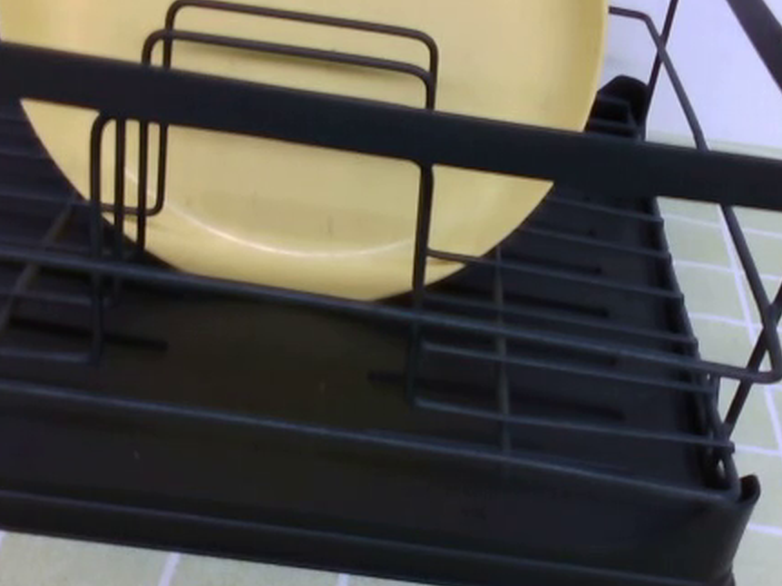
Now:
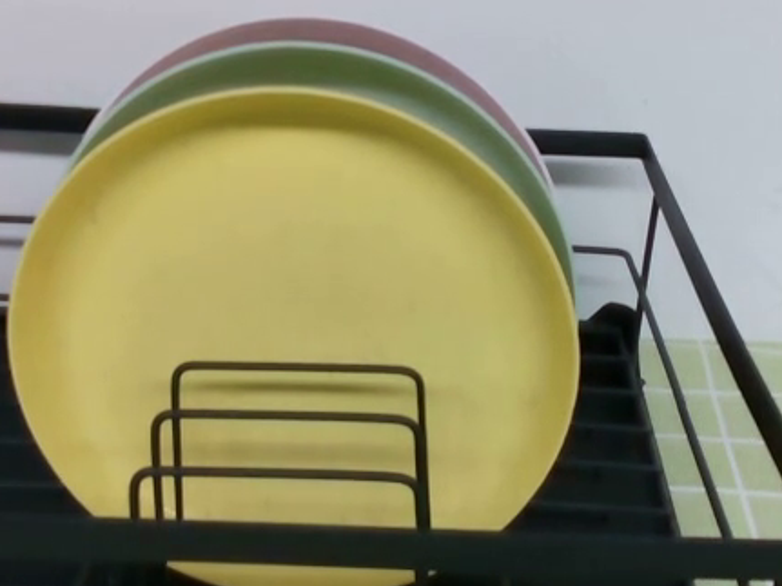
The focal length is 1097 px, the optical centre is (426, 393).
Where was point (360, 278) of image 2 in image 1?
out of view
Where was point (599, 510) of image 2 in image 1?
[595, 251]
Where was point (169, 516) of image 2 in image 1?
[151, 177]
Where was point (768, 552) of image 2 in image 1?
out of view
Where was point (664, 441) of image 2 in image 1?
[667, 216]
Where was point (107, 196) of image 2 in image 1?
out of view
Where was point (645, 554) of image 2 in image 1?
[679, 164]
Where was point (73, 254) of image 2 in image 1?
out of view
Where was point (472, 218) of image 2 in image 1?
out of view
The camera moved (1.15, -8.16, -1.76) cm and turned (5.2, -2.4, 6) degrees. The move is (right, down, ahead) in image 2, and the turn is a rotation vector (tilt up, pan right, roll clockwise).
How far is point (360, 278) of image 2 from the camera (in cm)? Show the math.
In image 1: out of view, so can't triangulate
Depth ≈ 39.0 cm
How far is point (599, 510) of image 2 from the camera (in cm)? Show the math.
In image 1: (595, 251)
Lens distortion: small
Without the rotation = (595, 251) rotated by (-5.2, 2.4, -6) degrees = (630, 331)
Disparity in y = 331 - 510 = -179 px
Pixels from centre = 331 - 393 = -62 px
Depth = (focal length * move down - pixels from centre * move ahead) / disparity = (1097 * (-8.16) - (-62) * (-1.76)) / (-179) = (-8951.52 - 109.12) / (-179) = -9060.64 / (-179) = 50.6 cm
